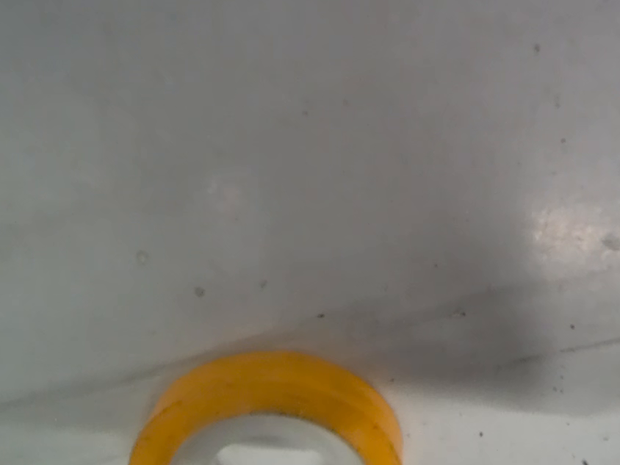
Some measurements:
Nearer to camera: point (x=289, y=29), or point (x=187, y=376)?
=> point (x=289, y=29)
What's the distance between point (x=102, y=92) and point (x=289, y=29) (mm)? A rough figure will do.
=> 28 millimeters
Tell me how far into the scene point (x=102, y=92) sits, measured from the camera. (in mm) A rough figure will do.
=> 77 millimeters
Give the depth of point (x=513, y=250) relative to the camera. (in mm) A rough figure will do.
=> 82 millimeters
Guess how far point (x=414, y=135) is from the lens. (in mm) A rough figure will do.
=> 74 millimeters
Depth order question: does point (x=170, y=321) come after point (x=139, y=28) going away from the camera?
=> yes
